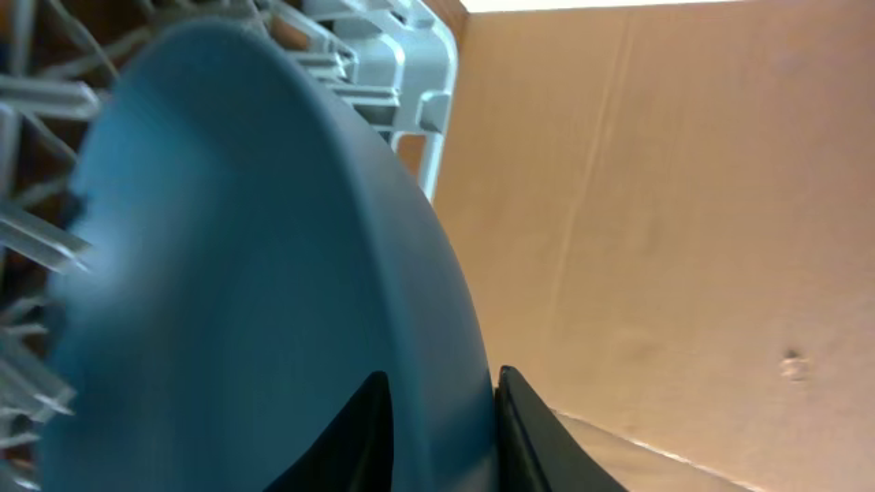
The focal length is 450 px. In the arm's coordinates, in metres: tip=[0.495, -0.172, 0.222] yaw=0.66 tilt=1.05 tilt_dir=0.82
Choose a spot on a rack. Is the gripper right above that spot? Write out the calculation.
Rack: pixel (409, 62)
Where the gripper would land: (86, 273)
Gap right in the picture ~ 0.227 m
Gap up in the picture ~ 0.095 m
Picture right, in the arm's axes = (cos(yaw), sin(yaw)) = (cos(0.66), sin(0.66)) = (0.790, 0.613)
Picture up, in the arm's axes = (-sin(yaw), cos(yaw)) = (-0.613, 0.790)
Move = gap right * picture right + gap up * picture up = 0.227 * (0.790, 0.613) + 0.095 * (-0.613, 0.790) = (0.121, 0.214) m
Goal = tip + move = (0.495, -0.172) + (0.121, 0.214) = (0.616, 0.042) m
Length of the move = sqrt(0.121**2 + 0.214**2) = 0.246 m
Lined up (within 0.02 m)? 0.246 >= 0.02, so no
